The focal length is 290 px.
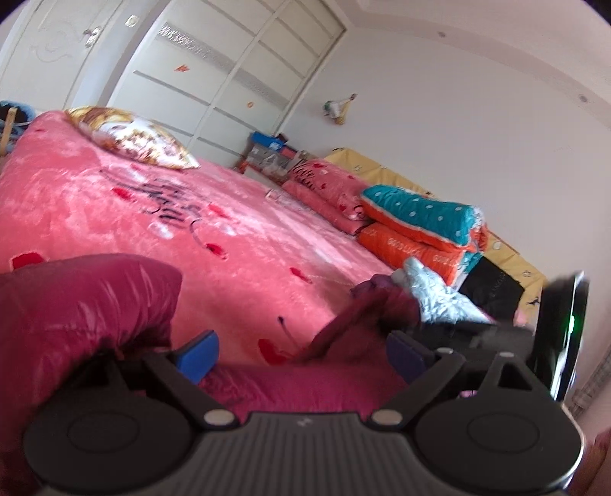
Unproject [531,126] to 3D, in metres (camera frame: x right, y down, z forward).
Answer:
(1.606, -1.016, 1.370)

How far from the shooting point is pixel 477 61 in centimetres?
154.6

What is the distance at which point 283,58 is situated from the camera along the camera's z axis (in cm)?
203.8

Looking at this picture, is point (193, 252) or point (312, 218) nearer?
point (193, 252)

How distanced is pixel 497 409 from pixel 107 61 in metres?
2.486

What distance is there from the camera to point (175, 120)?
1.796 m

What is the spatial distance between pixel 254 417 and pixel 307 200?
1.677 m

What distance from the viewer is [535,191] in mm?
1390

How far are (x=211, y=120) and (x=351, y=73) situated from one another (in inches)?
52.19

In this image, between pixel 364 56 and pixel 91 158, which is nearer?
pixel 91 158

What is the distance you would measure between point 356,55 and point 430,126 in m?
1.119

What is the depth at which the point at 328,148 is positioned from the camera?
224.3cm

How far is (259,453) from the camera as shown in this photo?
0.161 feet

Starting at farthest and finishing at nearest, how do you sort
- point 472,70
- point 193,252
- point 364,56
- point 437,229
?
1. point 364,56
2. point 472,70
3. point 437,229
4. point 193,252

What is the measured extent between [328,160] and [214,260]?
192.5 cm

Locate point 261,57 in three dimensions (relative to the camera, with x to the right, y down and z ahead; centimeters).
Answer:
(-37.3, -177.3, 191.3)

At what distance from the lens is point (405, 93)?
1.904m

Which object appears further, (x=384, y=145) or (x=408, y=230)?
(x=384, y=145)

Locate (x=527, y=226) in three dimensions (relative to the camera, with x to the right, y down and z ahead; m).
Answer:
(1.431, -0.271, 1.427)

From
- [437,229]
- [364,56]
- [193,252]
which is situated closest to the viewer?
[193,252]

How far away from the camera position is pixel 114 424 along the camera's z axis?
50mm

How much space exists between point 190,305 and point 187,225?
0.222 meters

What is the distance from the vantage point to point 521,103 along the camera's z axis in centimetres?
139.3
